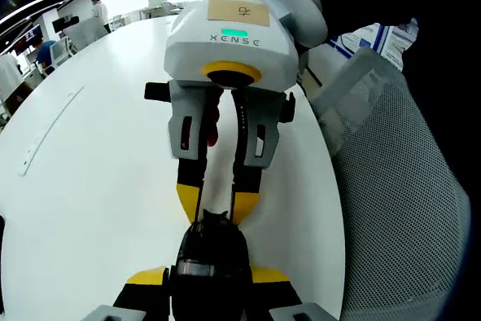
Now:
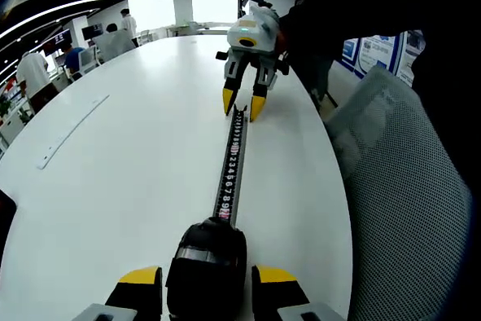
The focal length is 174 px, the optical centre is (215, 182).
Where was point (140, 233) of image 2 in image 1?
[132, 234]
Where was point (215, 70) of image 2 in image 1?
hidden
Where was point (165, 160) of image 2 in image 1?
[148, 153]
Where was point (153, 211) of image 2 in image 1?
[142, 209]
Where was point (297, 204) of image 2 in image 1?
[286, 188]
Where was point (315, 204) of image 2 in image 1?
[304, 188]
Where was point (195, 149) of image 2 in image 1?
hidden
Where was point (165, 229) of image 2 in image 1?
[157, 227]
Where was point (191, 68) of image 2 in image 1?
hidden
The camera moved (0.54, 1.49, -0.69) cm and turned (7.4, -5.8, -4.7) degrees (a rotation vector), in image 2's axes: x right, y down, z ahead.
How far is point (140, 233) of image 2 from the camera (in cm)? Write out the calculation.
Match in image 1: (132, 234)
Lens distortion: too large to triangulate
Estimated depth ≈ 18.1 cm
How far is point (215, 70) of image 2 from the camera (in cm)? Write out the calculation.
Match in image 1: hidden, so can't triangulate
Estimated depth ≈ 46.3 cm
